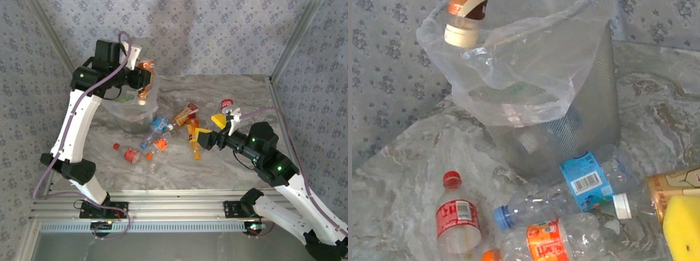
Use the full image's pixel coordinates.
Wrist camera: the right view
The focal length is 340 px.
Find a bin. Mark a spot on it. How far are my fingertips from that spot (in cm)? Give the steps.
Where the fingertips would meet: pixel (498, 214), depth ≈ 9.3 cm
Bin: pixel (589, 86), depth ≈ 44.4 cm
Ahead = object depth − fingertip depth = 44.4 − 9.3 = 35.1 cm
Right of the fingertips ≈ 12.3 cm
Down from the fingertips ≈ -3.4 cm
Total distance = √(ahead² + right² + down²) = √(35.1² + 12.3² + (-3.4)²) = 37.3 cm
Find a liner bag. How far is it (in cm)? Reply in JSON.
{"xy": [502, 77], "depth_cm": 36.4}
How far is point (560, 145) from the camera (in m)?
0.474
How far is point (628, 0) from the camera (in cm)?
70.9
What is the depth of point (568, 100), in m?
0.400
